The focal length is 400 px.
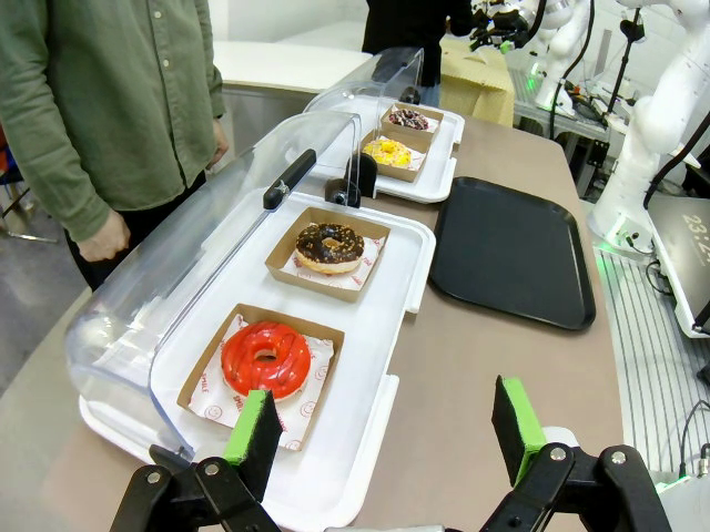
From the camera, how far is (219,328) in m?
0.474

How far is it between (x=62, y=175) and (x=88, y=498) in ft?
1.303

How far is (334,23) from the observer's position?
1959 millimetres

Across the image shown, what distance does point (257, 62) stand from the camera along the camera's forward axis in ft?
3.837

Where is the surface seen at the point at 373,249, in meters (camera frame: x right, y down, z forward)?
(0.042, -0.038, 0.611)

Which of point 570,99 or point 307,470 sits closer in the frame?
point 307,470

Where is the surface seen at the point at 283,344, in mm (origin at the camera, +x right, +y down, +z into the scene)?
(-68, 75, 429)

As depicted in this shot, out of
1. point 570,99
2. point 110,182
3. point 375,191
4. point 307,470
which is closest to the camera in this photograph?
point 307,470

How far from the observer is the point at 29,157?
392 millimetres

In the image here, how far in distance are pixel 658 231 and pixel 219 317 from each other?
0.965 meters

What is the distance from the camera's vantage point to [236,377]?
392 mm

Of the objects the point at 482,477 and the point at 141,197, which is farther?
the point at 141,197

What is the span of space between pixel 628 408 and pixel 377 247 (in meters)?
0.461

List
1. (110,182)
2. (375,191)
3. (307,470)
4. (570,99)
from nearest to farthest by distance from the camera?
(307,470) → (110,182) → (375,191) → (570,99)

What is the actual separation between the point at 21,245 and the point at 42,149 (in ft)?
5.922

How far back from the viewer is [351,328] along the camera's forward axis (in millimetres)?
499

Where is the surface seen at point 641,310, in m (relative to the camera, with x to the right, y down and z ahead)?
(0.588, 0.072, 0.647)

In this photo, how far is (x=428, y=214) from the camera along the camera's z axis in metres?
0.726

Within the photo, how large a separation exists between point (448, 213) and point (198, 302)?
473 millimetres

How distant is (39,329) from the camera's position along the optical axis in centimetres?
131.2

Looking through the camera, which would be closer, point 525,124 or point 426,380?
point 426,380

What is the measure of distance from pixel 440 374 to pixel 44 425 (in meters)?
0.521

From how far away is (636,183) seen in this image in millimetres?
731
